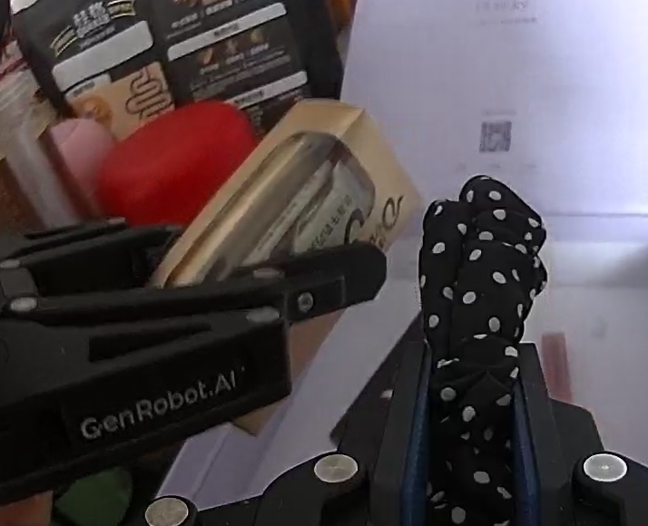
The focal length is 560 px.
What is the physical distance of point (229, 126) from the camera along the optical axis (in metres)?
0.300

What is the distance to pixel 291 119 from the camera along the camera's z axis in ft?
0.602

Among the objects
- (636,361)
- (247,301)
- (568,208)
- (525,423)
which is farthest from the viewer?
(568,208)

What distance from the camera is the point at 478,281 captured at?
12.0cm

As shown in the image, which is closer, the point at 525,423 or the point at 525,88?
the point at 525,423

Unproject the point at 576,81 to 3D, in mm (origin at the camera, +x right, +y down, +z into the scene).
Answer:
(142, -105, 284)

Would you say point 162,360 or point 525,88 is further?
point 525,88

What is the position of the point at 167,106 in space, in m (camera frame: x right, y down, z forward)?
(-0.114, -0.105, 0.372)

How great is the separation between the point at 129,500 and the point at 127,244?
0.208 m

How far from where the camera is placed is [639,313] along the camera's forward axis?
0.918ft

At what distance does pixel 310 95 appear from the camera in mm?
371

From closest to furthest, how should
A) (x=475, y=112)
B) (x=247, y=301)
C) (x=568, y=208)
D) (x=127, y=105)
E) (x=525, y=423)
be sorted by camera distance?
(x=525, y=423), (x=247, y=301), (x=568, y=208), (x=475, y=112), (x=127, y=105)

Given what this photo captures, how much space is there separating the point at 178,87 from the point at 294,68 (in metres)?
0.083

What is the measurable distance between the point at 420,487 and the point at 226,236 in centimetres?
10.2

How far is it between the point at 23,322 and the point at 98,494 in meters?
0.232

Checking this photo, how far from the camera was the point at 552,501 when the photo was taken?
6.9cm

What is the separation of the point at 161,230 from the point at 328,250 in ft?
0.207

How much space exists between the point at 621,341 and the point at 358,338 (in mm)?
160

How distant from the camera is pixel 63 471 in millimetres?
90

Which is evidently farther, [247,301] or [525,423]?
[247,301]

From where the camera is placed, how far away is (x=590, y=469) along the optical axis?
2.79 inches

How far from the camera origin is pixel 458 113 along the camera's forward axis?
12.70 inches

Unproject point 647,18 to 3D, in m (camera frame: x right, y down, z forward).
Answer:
(0.182, -0.143, 0.262)
